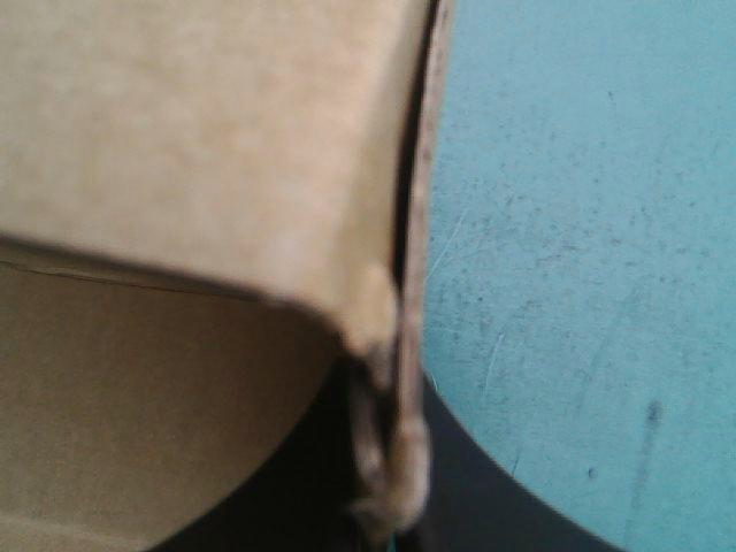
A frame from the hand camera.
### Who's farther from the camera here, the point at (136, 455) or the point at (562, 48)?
Given the point at (136, 455) and the point at (562, 48), the farther one from the lens is the point at (562, 48).

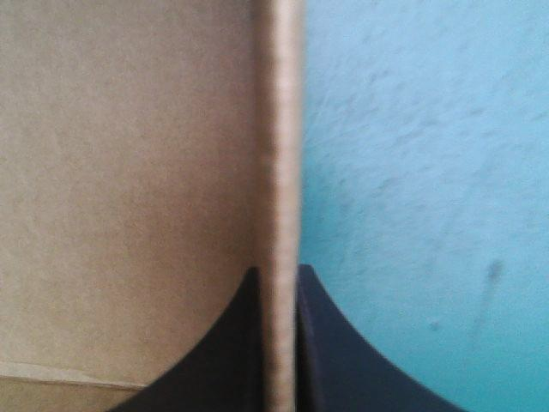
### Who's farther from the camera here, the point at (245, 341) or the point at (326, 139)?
Given the point at (245, 341) and the point at (326, 139), the farther one from the lens is the point at (326, 139).

